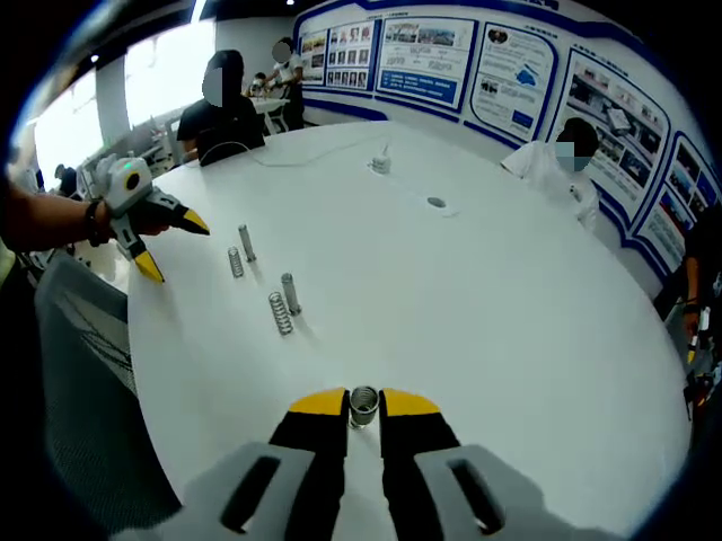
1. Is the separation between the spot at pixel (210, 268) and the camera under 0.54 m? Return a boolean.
true
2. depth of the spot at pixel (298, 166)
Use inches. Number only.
21.0
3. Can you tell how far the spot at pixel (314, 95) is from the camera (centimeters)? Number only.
313.8
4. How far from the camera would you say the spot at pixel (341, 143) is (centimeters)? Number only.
67.9
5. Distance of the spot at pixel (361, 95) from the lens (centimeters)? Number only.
246.0
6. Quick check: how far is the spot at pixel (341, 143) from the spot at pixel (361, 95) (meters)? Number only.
2.666
